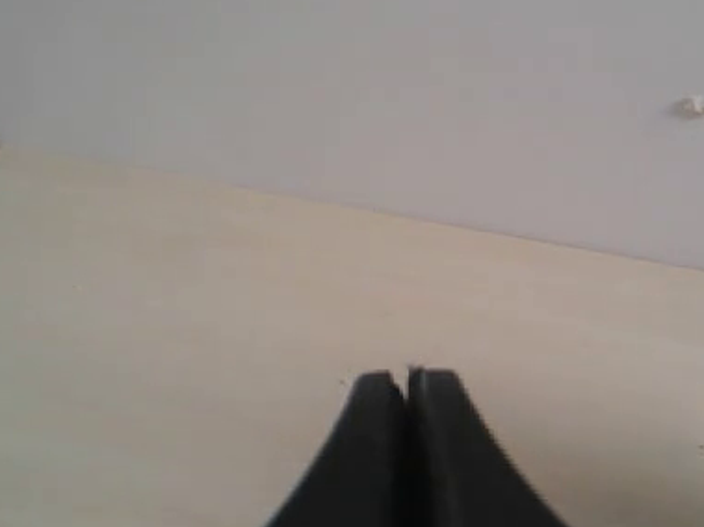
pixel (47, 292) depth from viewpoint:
57 cm.
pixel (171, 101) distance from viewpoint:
69 cm.
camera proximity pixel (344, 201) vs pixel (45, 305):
Pixel (45, 305).
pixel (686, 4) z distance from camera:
58 cm.
